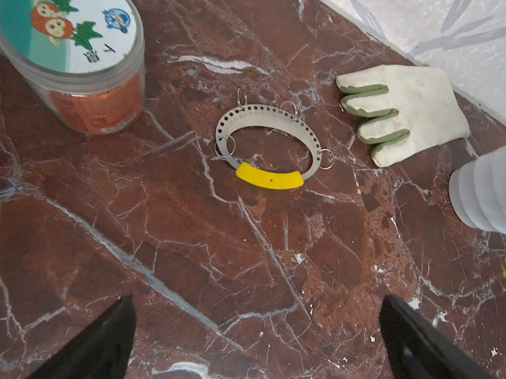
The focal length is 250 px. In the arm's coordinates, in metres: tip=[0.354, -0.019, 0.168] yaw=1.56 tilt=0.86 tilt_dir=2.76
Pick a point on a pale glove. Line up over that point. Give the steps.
Pale glove: at (405, 96)
Where the gripper would land: (190, 280)
Error right in the picture ≈ 0.306 m
Error up in the picture ≈ 0.237 m
Picture right, in the arm's axes = (cos(yaw), sin(yaw)) = (cos(1.56), sin(1.56)) = (0.011, 1.000)
Picture up, in the arm's axes = (-sin(yaw), cos(yaw)) = (-1.000, 0.011)
Move = error right × picture right + error up × picture up = 0.306 × (0.011, 1.000) + 0.237 × (-1.000, 0.011) = (-0.234, 0.309) m
New position = tip + move = (0.354, -0.019) + (-0.234, 0.309) = (0.120, 0.290) m
Length of the move = √((-0.234)² + 0.309²) = 0.388 m
Lined up before moving (within 0.02 m)? 0.388 ≥ 0.02, so no
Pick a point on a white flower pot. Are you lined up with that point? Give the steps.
White flower pot: at (497, 186)
Where the gripper would land: (190, 280)
Error right in the picture ≈ 0.372 m
Error up in the picture ≈ 0.096 m
Picture right, in the arm's axes = (cos(yaw), sin(yaw)) = (cos(1.56), sin(1.56)) = (0.011, 1.000)
Picture up, in the arm's axes = (-sin(yaw), cos(yaw)) = (-1.000, 0.011)
Move = error right × picture right + error up × picture up = 0.372 × (0.011, 1.000) + 0.096 × (-1.000, 0.011) = (-0.092, 0.373) m
New position = tip + move = (0.354, -0.019) + (-0.092, 0.373) = (0.262, 0.354) m
Length of the move = √((-0.092)² + 0.373²) = 0.384 m
Lined up (within 0.02 m)? 0.384 ≥ 0.02, so no
